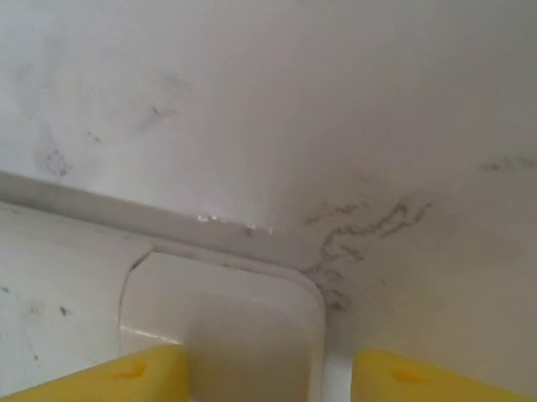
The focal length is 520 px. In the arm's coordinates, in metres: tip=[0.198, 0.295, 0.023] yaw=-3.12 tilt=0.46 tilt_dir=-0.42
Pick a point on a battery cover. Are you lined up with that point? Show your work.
Battery cover: pixel (221, 333)
Going straight down, the gripper lands at: (270, 373)
Error right in the picture ~ -0.009 m
Error up in the picture ~ 0.007 m
Picture right, in the arm's axes = (cos(yaw), sin(yaw)) = (cos(-3.12), sin(-3.12)) = (-1.000, -0.022)
Picture up, in the arm's axes = (-sin(yaw), cos(yaw)) = (0.022, -1.000)
Move = error right * picture right + error up * picture up = -0.009 * (-1.000, -0.022) + 0.007 * (0.022, -1.000) = (0.009, -0.007) m
Goal = tip + move = (0.198, 0.295) + (0.009, -0.007) = (0.207, 0.288) m
Length of the move = sqrt(0.009**2 + (-0.007)**2) = 0.011 m
Lined up (within 0.02 m)? 0.011 < 0.02, so yes
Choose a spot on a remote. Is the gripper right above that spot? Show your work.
Remote: pixel (1, 287)
Going straight down, the gripper lands at: (270, 373)
Error right in the picture ~ -0.061 m
Error up in the picture ~ 0.006 m
Picture right, in the arm's axes = (cos(yaw), sin(yaw)) = (cos(-3.12), sin(-3.12)) = (-1.000, -0.022)
Picture up, in the arm's axes = (-sin(yaw), cos(yaw)) = (0.022, -1.000)
Move = error right * picture right + error up * picture up = -0.061 * (-1.000, -0.022) + 0.006 * (0.022, -1.000) = (0.061, -0.005) m
Goal = tip + move = (0.198, 0.295) + (0.061, -0.005) = (0.259, 0.290) m
Length of the move = sqrt(0.061**2 + (-0.005)**2) = 0.061 m
Lined up (within 0.02 m)? 0.061 >= 0.02, so no
